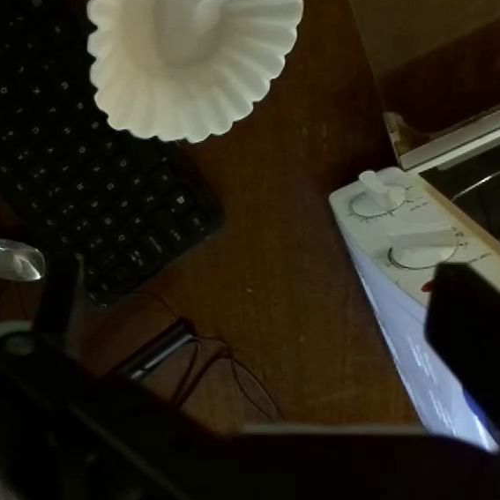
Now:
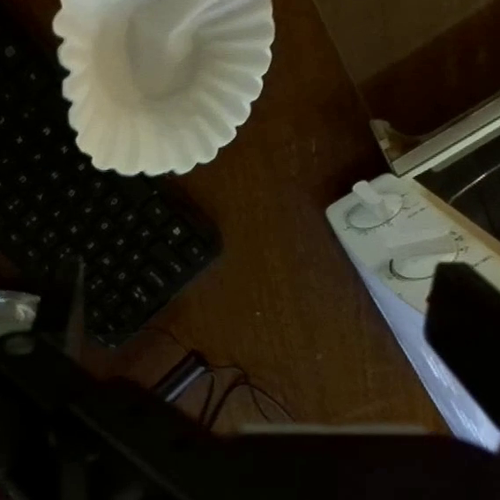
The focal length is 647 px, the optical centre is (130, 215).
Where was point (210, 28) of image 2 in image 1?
[239, 1]
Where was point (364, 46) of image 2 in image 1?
[387, 37]
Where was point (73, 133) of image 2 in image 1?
[93, 89]
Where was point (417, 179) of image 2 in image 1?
[422, 175]
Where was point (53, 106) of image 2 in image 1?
[74, 60]
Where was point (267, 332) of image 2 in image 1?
[255, 310]
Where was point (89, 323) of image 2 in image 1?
[83, 281]
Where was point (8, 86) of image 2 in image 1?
[32, 35]
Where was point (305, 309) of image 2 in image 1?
[295, 291]
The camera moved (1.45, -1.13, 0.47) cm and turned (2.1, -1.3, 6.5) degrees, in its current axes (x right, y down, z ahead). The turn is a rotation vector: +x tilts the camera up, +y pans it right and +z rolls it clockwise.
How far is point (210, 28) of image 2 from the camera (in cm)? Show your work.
Same point in image 1: (239, 1)
Lens distortion: small
Corrected for the turn = (239, 1) rotated by (-2.1, 1.3, -6.5) degrees = (229, 15)
Disparity in x = 229 - 210 = 19 px
Pixels from centre = 229 - 130 = 99 px
Depth = (focal length * move right - pixels from centre * move ahead) / disparity = (647 * 1.45 - 99 * 0.47) / 19 = (938.15 - 46.53) / 19 = 891.62 / 19 = 46.9 cm
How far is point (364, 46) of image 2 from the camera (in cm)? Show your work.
Same point in image 1: (387, 37)
Lens distortion: small
Corrected for the turn = (387, 37) rotated by (-2.1, 1.3, -6.5) degrees = (381, 32)
Disparity in x = 381 - 364 = 17 px
Pixels from centre = 381 - 130 = 251 px
Depth = (focal length * move right - pixels from centre * move ahead) / disparity = (647 * 1.45 - 251 * 0.47) / 17 = (938.15 - 117.97) / 17 = 820.18 / 17 = 48.2 cm
